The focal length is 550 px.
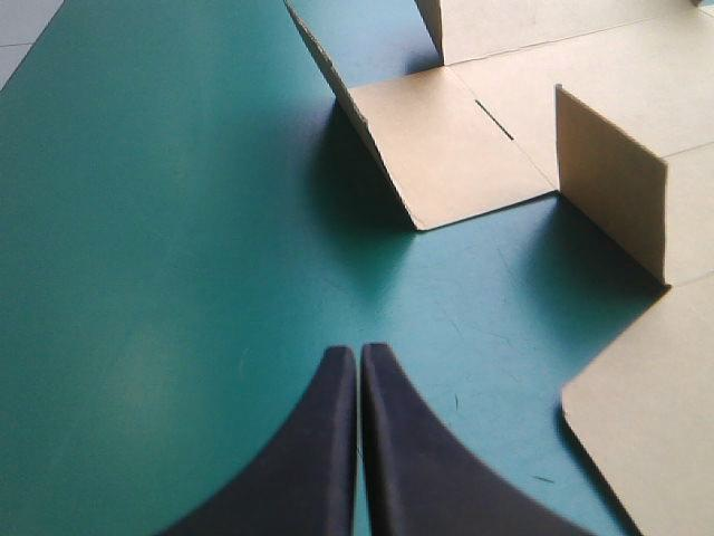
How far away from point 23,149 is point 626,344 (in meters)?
0.462

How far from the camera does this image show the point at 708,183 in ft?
1.250

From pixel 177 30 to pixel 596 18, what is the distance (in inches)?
16.79

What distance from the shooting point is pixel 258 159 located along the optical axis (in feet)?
1.408

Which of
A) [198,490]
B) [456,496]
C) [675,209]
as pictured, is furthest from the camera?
[675,209]

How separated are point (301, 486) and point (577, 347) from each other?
26.5 cm

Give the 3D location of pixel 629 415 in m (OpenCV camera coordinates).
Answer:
(0.135, 0.086, 0.272)

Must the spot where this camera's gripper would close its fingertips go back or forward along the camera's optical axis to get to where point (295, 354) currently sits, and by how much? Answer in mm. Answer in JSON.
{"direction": "forward", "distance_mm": 187}

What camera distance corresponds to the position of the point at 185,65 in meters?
0.536

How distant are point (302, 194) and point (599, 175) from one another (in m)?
0.195

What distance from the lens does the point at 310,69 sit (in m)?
0.517

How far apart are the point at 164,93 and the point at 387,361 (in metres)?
0.461

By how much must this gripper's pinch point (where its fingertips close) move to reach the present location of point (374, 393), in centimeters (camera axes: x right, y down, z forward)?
(0.2, -0.6, -2.6)

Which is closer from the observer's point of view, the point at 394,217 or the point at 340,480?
the point at 340,480

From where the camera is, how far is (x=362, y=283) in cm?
33.9

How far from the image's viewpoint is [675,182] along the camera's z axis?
38.5 centimetres

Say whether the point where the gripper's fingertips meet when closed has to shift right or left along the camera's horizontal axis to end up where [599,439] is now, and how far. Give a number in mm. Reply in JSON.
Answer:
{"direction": "right", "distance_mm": 116}

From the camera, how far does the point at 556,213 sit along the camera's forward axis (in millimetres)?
369

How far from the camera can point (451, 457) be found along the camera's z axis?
75mm

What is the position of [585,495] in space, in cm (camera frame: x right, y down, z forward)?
(10.4, 11.4, 24.8)

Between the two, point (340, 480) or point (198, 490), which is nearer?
point (340, 480)

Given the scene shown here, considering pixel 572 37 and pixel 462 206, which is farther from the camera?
pixel 572 37

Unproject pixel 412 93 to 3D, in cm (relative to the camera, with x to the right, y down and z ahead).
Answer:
(5.2, -12.8, 48.0)

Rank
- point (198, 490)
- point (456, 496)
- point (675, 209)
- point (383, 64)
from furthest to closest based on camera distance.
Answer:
point (383, 64) → point (675, 209) → point (198, 490) → point (456, 496)

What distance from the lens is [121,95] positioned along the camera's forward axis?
19.90 inches

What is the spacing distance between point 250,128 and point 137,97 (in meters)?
0.122

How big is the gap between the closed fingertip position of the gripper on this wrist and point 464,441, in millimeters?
170
